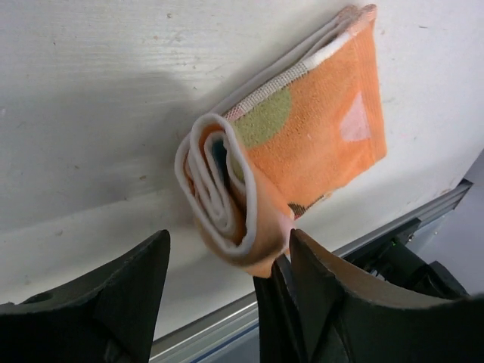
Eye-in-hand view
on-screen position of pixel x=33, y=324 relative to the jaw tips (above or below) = below
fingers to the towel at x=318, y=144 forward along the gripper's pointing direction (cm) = 6.8
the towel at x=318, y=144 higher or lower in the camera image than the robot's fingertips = higher
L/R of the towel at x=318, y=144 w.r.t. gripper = right
